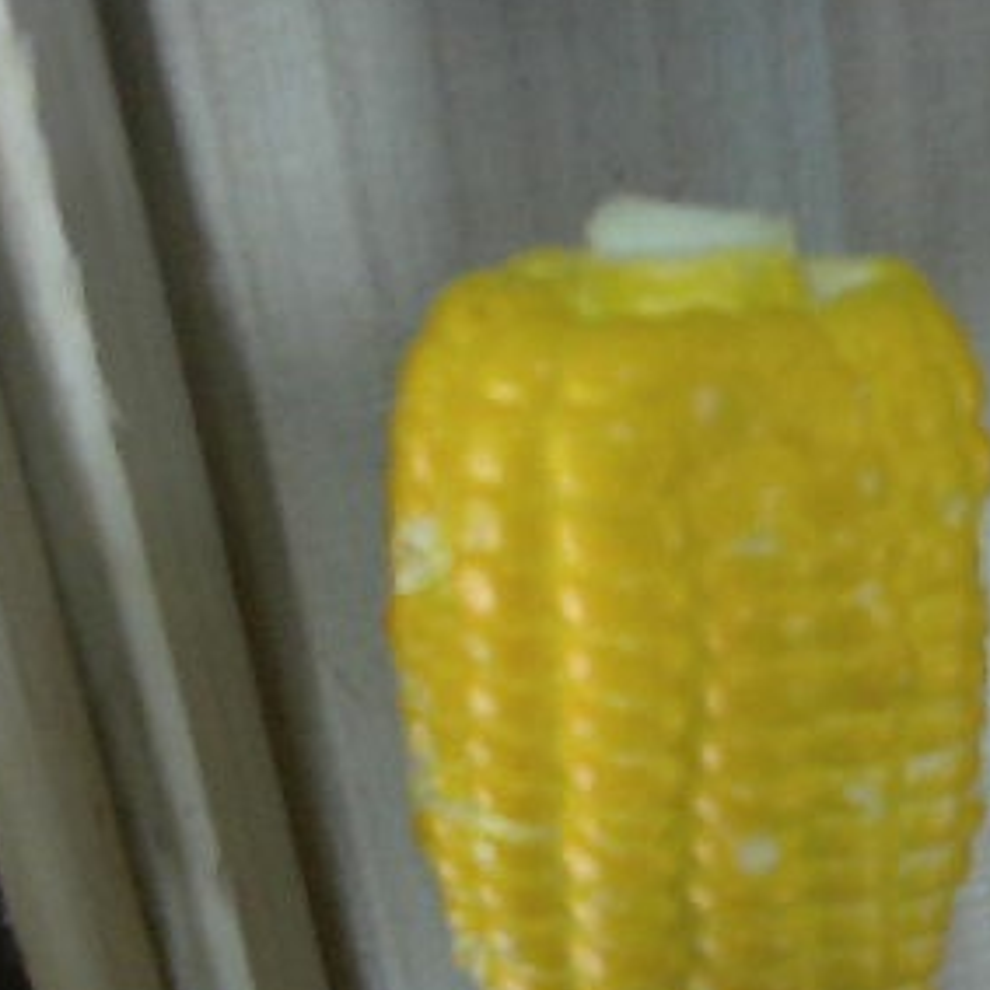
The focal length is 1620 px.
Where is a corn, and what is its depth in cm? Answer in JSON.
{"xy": [690, 481], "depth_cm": 10.6}
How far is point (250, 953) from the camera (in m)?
0.172
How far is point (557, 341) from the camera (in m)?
0.110
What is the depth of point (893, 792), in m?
0.114
